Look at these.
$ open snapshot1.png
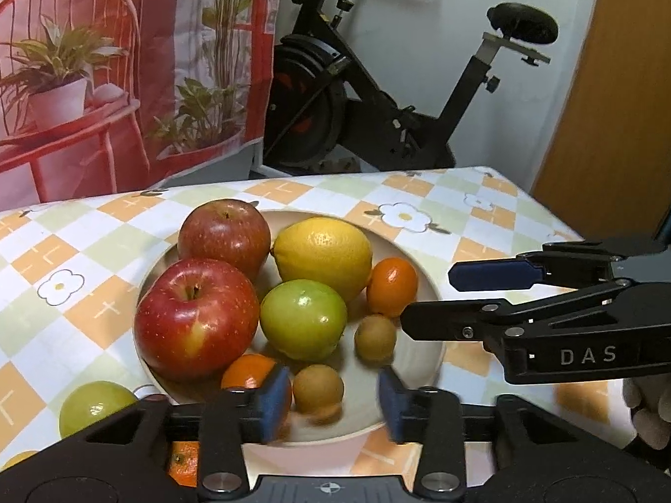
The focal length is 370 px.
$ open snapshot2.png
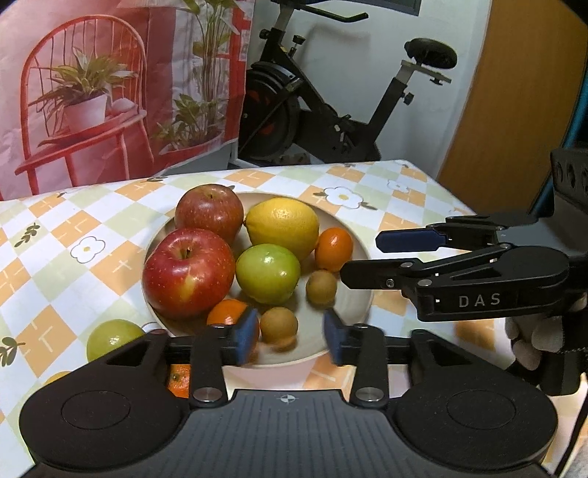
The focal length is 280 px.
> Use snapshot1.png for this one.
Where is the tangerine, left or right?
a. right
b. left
b. left
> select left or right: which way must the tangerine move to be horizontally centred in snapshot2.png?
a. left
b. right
b. right
